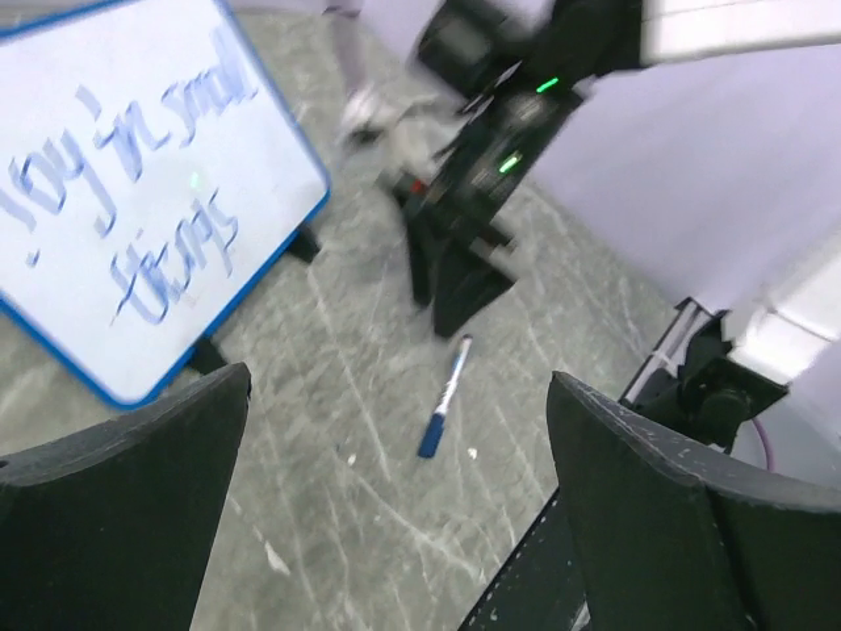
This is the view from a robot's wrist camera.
sideways alignment to the marker (metres; positive means right): 0.017
the marker axial distance ahead of gripper (metres): 0.115
